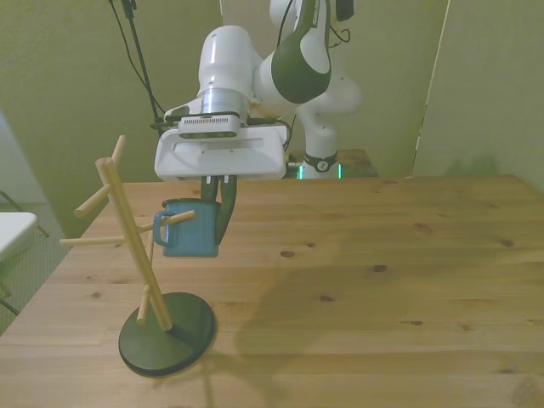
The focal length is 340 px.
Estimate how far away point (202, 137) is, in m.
0.516
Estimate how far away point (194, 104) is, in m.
0.507
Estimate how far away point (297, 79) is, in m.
0.496
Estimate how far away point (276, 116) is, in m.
0.591
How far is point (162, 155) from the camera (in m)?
0.513
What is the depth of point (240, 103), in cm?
50.7
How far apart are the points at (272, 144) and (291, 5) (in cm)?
29.9
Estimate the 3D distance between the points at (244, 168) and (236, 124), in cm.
7.5
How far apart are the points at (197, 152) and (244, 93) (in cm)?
11.8
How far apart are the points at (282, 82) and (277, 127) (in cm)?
7.0
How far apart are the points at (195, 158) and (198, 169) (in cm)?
1.8
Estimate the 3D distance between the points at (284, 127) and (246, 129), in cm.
5.8
